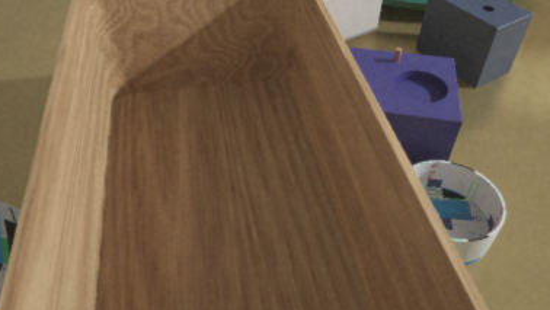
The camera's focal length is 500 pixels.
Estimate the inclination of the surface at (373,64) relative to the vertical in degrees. Around 90 degrees.
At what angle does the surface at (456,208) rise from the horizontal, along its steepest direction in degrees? Around 0 degrees.
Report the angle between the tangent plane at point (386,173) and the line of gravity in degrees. Around 0 degrees.
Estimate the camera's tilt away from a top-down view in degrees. Around 45 degrees.
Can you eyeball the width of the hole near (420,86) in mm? Around 33 mm.
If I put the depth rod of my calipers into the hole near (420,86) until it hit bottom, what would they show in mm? Around 7 mm.
